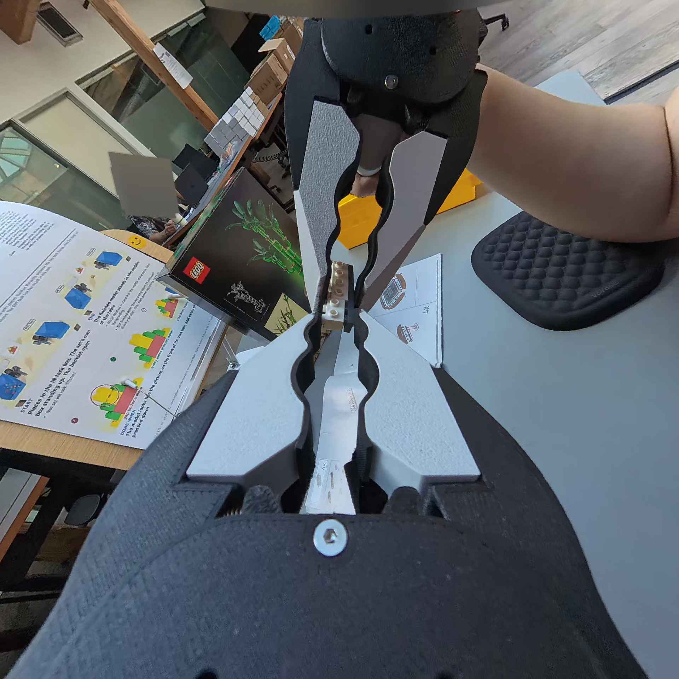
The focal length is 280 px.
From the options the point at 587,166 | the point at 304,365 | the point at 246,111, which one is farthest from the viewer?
the point at 246,111

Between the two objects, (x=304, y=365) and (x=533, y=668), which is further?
(x=304, y=365)

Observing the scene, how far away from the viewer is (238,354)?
67.9 cm

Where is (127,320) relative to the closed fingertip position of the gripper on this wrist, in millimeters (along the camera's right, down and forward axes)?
(-315, -14, 271)

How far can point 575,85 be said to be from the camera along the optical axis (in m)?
0.47

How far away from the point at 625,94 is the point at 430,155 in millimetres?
2010

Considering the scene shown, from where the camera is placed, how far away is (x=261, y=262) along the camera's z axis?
1.393ft

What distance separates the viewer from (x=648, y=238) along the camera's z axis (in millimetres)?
262

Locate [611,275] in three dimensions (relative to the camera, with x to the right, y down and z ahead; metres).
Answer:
(0.269, -0.063, 0.281)

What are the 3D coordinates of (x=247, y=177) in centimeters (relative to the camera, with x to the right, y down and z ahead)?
(-13.2, -23.1, 40.5)

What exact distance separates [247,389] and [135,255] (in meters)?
0.50

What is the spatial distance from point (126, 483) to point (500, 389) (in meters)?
0.33

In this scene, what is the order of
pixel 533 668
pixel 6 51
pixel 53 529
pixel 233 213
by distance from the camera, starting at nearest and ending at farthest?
pixel 533 668 < pixel 233 213 < pixel 53 529 < pixel 6 51

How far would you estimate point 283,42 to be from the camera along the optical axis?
3.52 metres

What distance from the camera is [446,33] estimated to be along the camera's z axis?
5.03 inches

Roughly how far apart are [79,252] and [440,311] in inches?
20.93

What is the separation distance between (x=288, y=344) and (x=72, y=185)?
5.32 m

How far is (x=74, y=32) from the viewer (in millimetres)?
4060

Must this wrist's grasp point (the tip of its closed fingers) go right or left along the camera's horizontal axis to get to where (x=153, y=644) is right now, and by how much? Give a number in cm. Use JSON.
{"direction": "left", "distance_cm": 2.5}

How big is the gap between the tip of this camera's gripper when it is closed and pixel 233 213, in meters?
0.32

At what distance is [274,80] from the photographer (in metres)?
3.35

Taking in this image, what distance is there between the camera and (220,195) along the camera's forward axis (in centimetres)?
38.9

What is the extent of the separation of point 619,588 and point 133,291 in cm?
62.0

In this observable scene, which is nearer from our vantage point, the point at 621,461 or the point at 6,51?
the point at 621,461

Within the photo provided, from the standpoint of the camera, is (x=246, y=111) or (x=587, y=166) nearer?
(x=587, y=166)

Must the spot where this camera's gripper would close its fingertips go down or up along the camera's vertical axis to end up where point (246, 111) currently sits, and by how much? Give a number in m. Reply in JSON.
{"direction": "up", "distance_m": 2.255}

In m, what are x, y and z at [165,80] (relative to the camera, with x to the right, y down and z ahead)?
(-2.225, -3.321, 3.647)
